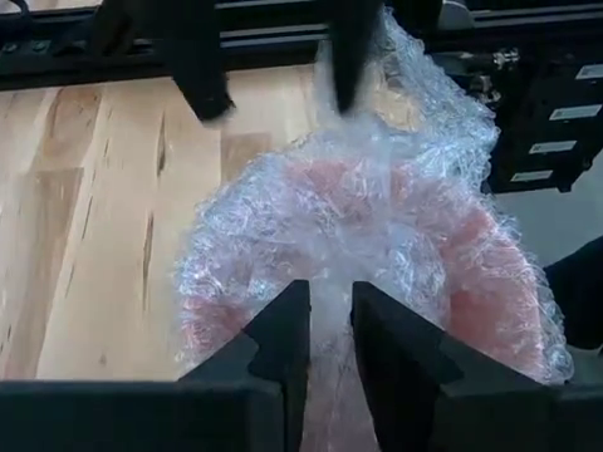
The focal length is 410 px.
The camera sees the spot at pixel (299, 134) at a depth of 26.7 cm.
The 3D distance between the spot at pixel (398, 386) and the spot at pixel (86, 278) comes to 19.4 cm.
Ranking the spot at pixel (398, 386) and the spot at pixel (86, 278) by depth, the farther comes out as the spot at pixel (86, 278).
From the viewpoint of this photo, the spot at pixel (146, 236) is 22.7 cm away.
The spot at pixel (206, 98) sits 13.9 cm from the camera.
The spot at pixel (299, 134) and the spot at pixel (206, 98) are 13.2 cm apart.
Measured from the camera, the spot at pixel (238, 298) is 11.9 cm away.
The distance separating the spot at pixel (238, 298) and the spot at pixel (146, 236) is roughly 12.9 cm.
